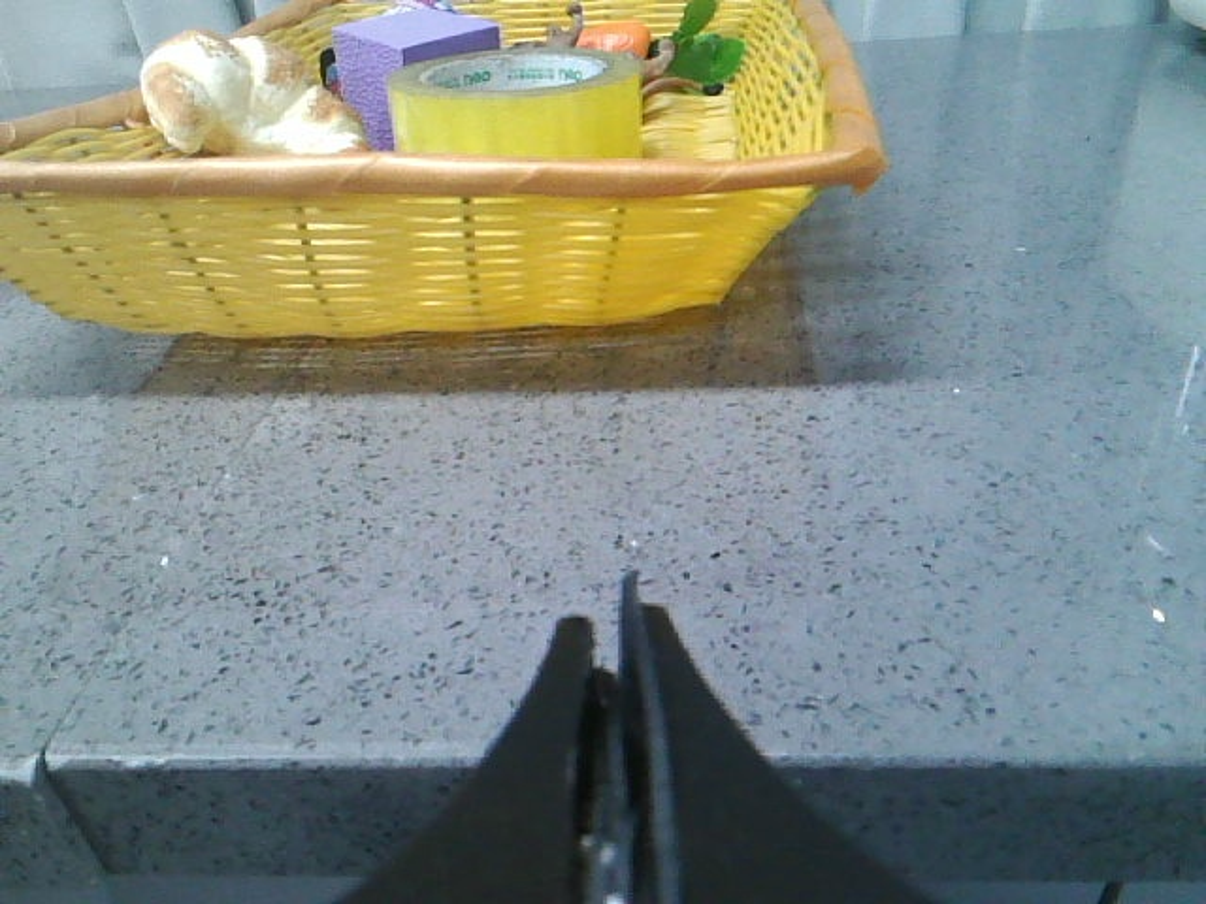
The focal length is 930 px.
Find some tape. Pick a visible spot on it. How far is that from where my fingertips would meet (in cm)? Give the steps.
Where the fingertips would meet: at (620, 684), depth ≈ 11.7 cm
Tape: at (528, 104), depth ≈ 36.1 cm
Forward = object depth - fingertip depth = 36.1 - 11.7 = 24.4 cm
Right of the fingertips ≈ -3.0 cm
Down from the fingertips ≈ -15.8 cm
Distance = √(forward² + right² + down²) = √(24.4² + (-3.0)² + (-15.8)²) = 29.2 cm
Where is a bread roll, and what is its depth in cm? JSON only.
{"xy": [236, 96], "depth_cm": 39.3}
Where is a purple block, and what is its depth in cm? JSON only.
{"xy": [407, 55], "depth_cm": 42.8}
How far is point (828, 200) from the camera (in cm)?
41.4
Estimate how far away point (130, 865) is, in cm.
19.2
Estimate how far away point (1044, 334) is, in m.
0.299
